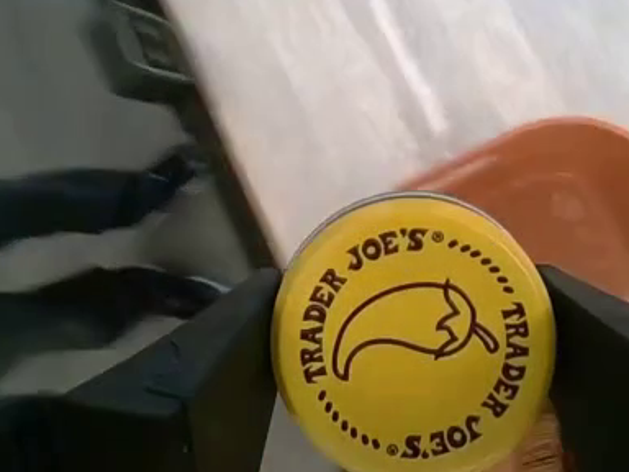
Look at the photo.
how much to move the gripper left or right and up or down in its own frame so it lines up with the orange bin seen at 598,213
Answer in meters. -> right 0.11 m and down 0.04 m
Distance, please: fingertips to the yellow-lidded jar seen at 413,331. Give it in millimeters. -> 22 mm
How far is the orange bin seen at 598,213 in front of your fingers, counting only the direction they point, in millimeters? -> 147 mm
